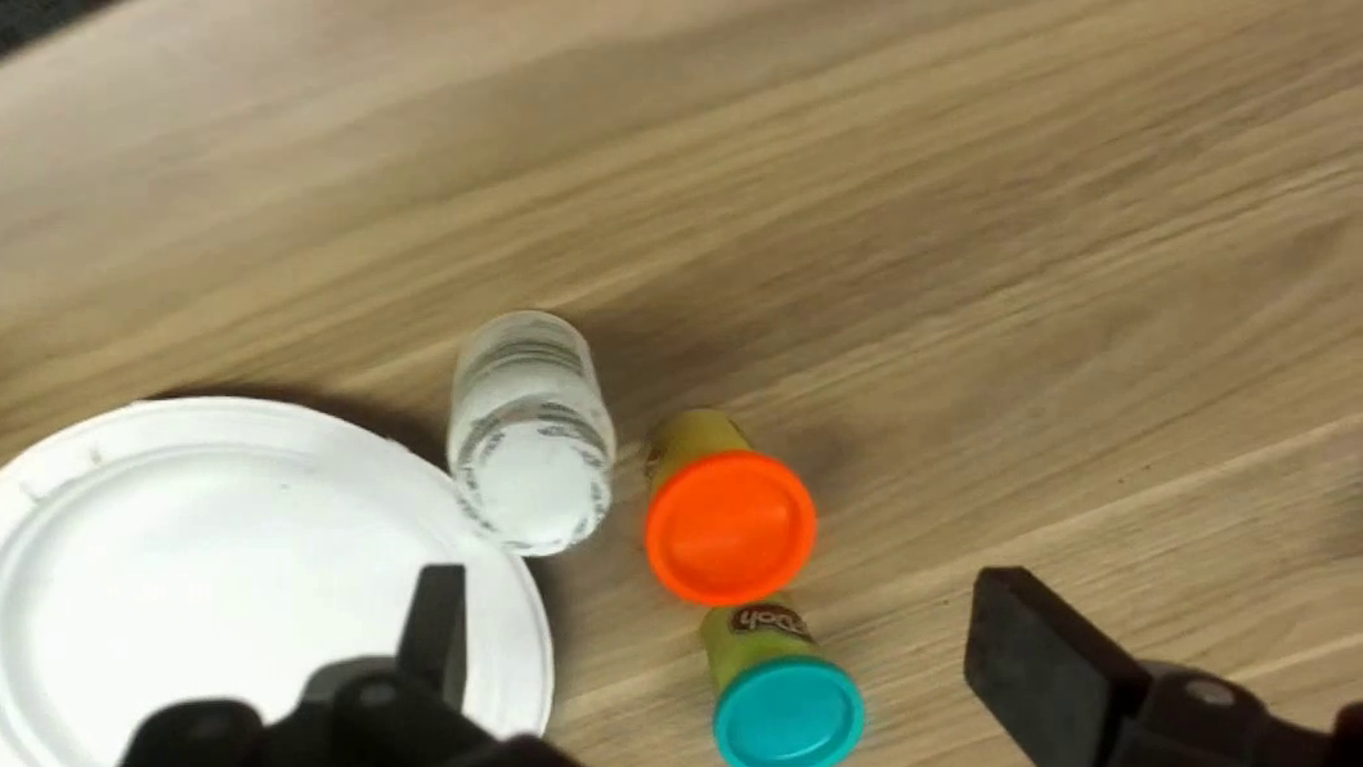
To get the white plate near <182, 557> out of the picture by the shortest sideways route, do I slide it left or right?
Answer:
Left.
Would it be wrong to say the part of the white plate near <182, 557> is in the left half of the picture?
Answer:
No.
